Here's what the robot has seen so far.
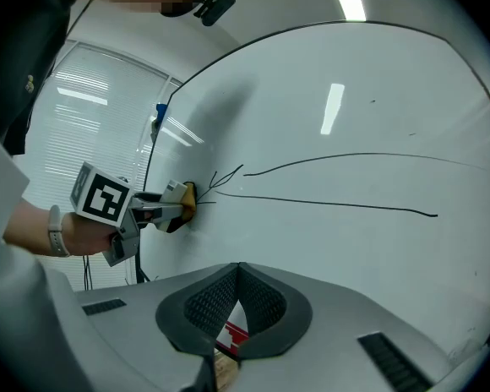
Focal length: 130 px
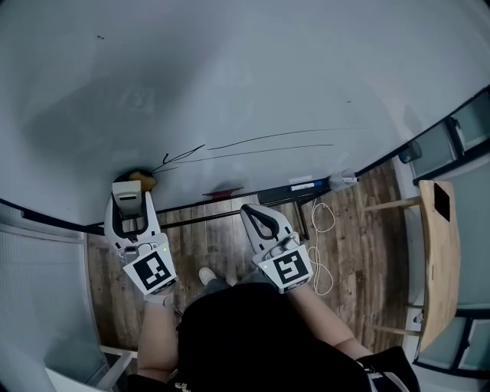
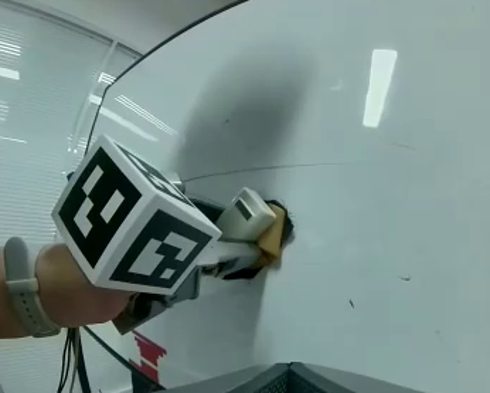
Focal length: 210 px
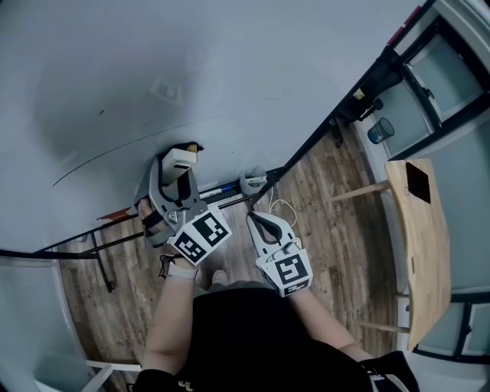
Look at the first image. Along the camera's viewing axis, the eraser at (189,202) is 25 cm out.
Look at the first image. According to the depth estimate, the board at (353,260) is 12 cm from the camera.
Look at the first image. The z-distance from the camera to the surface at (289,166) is 18 cm.
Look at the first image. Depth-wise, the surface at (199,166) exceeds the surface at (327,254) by 16 cm.
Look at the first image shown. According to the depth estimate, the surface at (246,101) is 26 cm from the camera.
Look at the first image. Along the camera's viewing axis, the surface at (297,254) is 15 cm out.
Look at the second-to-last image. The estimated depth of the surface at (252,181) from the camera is 31 cm.
